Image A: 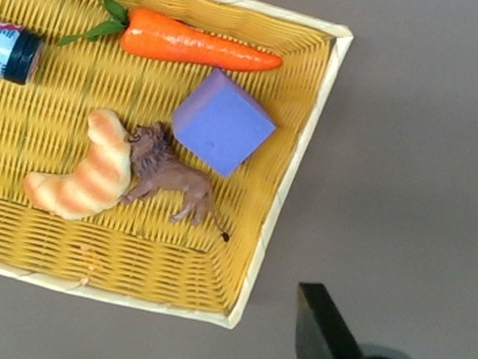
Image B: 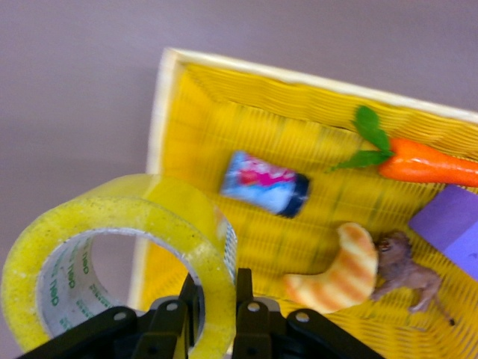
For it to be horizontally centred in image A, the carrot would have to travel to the right.
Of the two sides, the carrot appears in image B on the right.
